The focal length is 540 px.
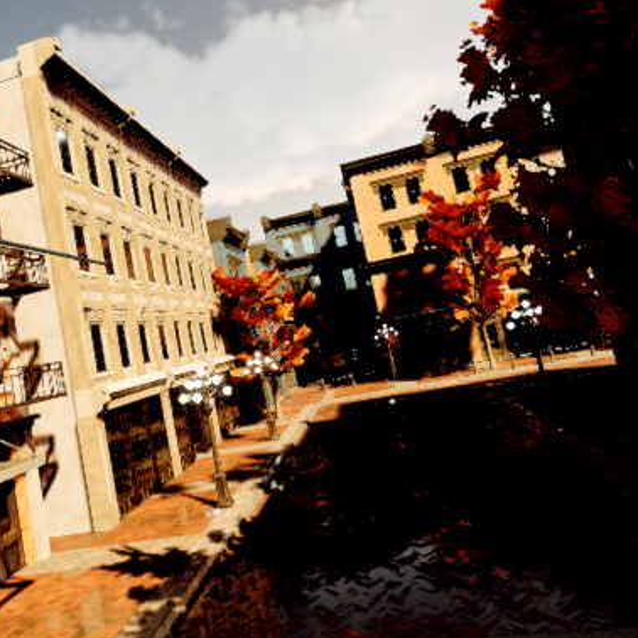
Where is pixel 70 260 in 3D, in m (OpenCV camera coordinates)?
(-6.91, -1.64, 14.18)

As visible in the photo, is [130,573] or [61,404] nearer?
[130,573]

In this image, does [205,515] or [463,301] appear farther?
[463,301]

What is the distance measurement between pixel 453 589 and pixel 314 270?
137 feet

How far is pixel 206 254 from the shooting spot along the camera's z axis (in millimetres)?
27864

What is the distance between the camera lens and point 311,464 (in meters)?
17.9

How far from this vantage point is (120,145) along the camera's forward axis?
62.9 feet

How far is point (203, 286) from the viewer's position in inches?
1056

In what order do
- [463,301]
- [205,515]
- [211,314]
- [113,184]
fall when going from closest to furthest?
[205,515]
[113,184]
[211,314]
[463,301]

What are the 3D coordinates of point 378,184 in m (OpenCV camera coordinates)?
(3.96, -9.33, 37.47)

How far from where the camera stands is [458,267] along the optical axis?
33.8 metres

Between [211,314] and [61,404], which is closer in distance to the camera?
[61,404]

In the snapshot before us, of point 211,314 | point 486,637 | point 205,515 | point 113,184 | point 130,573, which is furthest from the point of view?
point 211,314

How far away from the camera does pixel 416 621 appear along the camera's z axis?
7.91 metres

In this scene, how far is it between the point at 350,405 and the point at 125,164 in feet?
55.6

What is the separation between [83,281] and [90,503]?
20.3 feet

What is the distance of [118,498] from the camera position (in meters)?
14.9

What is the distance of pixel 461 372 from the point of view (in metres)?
34.2

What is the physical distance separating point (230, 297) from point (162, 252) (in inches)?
275

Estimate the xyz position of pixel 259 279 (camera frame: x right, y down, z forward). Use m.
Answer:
(-3.10, -2.07, 27.02)

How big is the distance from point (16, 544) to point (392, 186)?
3163cm

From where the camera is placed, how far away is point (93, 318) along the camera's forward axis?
15.1 metres

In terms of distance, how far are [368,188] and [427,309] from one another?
30.3 feet
